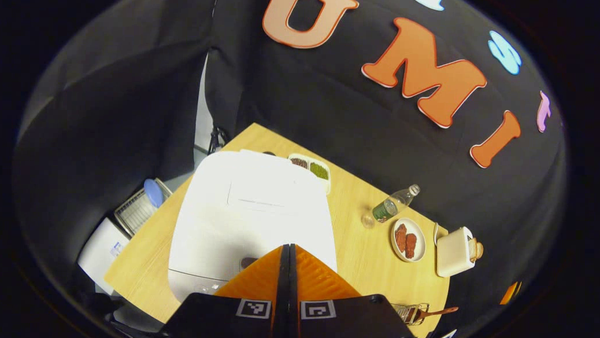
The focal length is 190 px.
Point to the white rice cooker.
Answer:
[248, 210]

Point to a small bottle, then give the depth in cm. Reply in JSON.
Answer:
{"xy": [396, 204], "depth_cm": 45.0}

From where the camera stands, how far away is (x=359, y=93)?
0.530 m

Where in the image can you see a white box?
(103, 253)

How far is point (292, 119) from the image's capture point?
715 mm

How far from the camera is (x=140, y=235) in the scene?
0.289 m

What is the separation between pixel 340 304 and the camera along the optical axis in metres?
0.061

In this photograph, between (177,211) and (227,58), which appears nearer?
(177,211)

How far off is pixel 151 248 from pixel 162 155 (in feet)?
2.244

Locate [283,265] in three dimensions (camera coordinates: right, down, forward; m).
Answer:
(-0.010, 0.073, 0.107)

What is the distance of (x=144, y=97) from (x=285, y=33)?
1.862ft

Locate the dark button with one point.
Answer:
(248, 261)

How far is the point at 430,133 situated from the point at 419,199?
321 mm

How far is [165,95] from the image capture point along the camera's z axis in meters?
0.545

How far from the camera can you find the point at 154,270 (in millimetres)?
251

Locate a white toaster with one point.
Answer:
(456,251)

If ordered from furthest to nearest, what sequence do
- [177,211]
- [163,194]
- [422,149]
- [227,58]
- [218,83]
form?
[163,194] > [218,83] > [227,58] > [422,149] > [177,211]

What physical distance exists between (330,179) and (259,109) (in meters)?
0.458

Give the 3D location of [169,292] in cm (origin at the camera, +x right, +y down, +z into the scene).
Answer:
(-27.3, 30.2, 23.2)

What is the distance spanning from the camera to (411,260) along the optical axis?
489 mm

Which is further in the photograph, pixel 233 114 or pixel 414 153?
pixel 233 114

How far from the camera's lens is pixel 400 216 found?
642mm
